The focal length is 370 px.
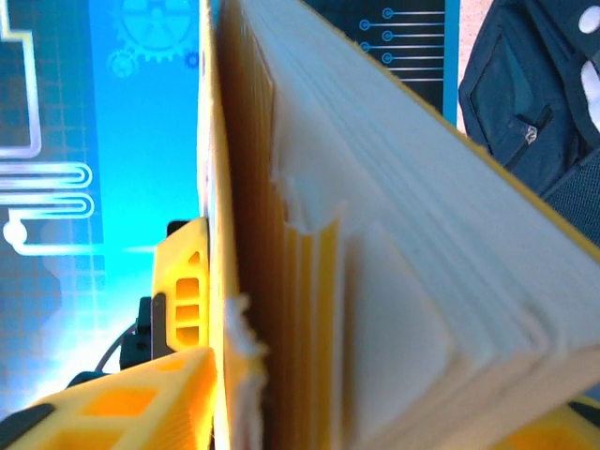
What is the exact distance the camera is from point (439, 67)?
61.2cm

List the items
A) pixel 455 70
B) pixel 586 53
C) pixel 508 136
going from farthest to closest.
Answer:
pixel 455 70 → pixel 508 136 → pixel 586 53

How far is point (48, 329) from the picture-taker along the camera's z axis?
2.195 ft

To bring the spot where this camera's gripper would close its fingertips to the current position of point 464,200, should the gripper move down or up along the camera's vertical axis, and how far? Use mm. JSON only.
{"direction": "up", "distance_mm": 38}

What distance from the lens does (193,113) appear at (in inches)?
24.84

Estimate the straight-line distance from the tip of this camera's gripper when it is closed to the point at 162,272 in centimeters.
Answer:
9.4

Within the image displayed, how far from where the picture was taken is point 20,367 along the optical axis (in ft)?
2.222

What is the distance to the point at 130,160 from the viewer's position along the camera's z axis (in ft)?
2.097

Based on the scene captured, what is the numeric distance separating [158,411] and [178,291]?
0.106 m

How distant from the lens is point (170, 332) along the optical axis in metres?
0.165

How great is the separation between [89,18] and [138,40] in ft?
0.294

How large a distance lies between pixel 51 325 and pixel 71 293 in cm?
7.4

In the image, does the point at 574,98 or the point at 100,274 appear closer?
the point at 574,98

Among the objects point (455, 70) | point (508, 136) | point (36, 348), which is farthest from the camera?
point (36, 348)

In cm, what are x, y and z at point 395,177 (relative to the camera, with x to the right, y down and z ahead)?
(1.3, -0.7, 5.1)

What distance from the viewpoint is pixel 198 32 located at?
618 millimetres

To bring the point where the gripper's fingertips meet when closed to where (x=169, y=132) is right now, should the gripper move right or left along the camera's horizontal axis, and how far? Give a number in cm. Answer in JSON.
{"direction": "left", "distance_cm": 23.1}

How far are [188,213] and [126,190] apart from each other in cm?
11.8

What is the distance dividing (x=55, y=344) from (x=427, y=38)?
0.853 m

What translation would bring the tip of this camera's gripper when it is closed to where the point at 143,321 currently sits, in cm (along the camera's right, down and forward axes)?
(-9.1, 1.8, 11.4)

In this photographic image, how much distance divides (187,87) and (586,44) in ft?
1.851

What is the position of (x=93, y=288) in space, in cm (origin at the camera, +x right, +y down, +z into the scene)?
(-37.8, 10.8, 66.1)

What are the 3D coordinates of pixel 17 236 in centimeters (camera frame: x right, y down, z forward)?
(-51.0, 1.4, 65.2)

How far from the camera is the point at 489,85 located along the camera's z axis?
33.5cm

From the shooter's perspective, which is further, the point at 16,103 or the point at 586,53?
the point at 16,103

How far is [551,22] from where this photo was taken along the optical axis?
24.8cm

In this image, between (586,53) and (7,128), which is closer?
(586,53)
